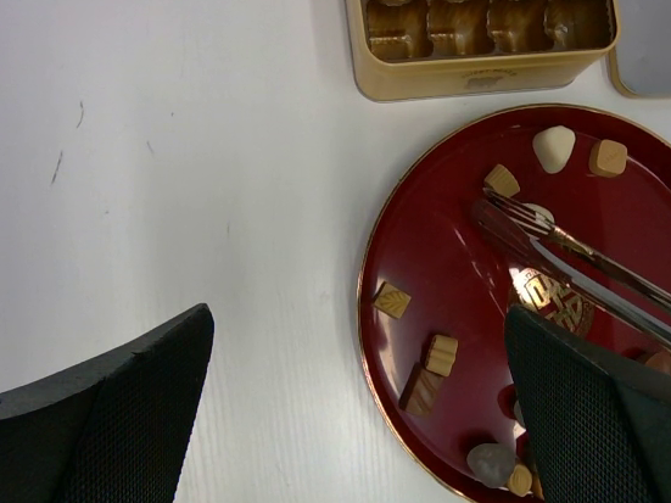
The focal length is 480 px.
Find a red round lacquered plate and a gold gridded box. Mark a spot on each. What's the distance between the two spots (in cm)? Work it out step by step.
Red round lacquered plate: at (655, 217), depth ≈ 37.8 cm
Gold gridded box: at (436, 31), depth ≈ 35.4 cm
Offset in the image plane ≈ 22.4 cm
Depth offset = 37.8 - 35.4 = 2.4 cm
Total distance = sqrt(offset in the image plane^2 + depth offset^2) = sqrt(22.4^2 + 2.4^2) = 22.5 cm
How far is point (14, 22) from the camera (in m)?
0.338
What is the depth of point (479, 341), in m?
0.355
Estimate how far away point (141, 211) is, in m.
0.339
